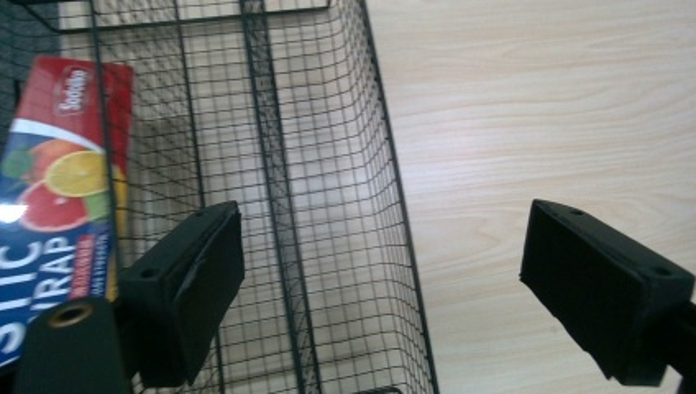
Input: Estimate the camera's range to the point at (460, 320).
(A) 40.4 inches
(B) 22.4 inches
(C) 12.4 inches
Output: C
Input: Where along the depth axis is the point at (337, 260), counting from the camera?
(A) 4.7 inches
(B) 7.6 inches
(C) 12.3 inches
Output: C
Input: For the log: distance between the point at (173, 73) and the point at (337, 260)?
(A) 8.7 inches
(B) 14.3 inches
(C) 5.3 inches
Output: A
